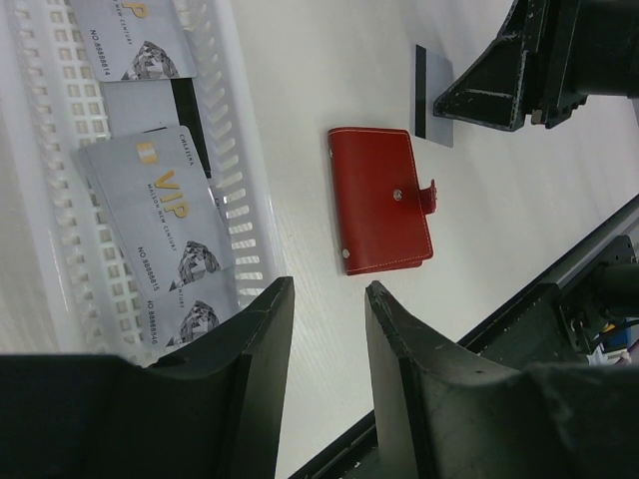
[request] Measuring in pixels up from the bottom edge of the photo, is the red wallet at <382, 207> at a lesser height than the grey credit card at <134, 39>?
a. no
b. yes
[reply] b.
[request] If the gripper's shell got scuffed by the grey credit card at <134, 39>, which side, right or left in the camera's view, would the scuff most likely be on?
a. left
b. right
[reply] a.
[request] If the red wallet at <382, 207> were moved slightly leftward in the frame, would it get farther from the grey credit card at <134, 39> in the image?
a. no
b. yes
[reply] a.
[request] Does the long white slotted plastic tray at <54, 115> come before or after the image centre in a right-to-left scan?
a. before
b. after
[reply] b.
